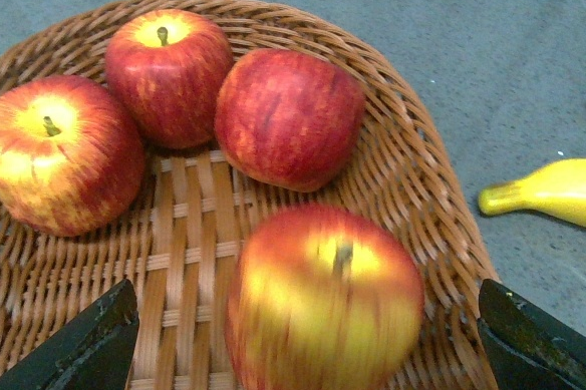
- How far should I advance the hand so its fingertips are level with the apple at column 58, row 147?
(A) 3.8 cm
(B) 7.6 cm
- (B)
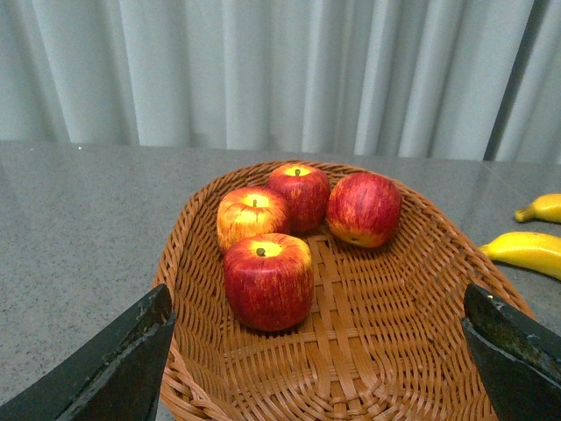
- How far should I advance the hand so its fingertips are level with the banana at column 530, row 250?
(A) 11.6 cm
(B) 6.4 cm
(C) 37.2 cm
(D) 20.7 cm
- (D)
